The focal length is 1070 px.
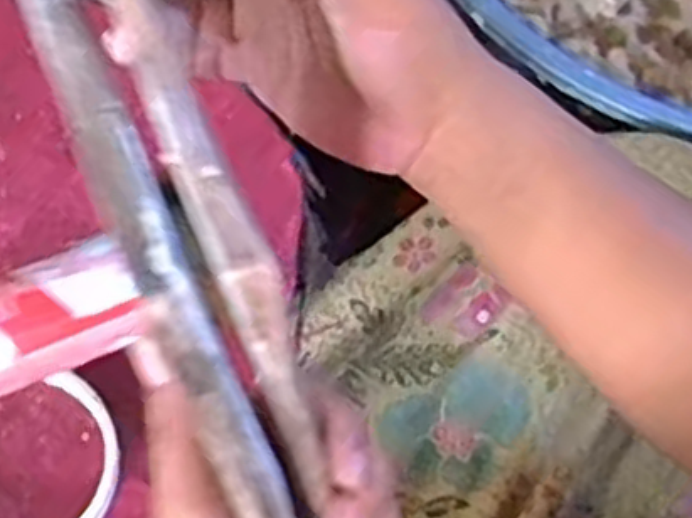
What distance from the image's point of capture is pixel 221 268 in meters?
0.292

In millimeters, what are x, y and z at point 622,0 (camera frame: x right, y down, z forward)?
(170, -166, 709)

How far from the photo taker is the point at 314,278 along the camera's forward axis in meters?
0.513

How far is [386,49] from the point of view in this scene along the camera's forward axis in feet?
1.121

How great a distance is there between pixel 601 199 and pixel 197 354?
155 millimetres

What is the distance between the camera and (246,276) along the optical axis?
0.294 meters

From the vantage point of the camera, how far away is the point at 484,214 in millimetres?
384

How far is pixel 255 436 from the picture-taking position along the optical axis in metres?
0.329

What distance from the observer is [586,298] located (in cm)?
39.0

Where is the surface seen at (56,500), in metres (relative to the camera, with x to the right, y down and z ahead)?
(-0.120, 0.100, 0.441)

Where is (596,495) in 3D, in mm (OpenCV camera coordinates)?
(110, 106, 535)

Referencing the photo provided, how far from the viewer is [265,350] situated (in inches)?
12.35

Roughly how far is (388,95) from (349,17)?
0.108 ft

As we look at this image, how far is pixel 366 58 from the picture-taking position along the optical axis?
0.347m
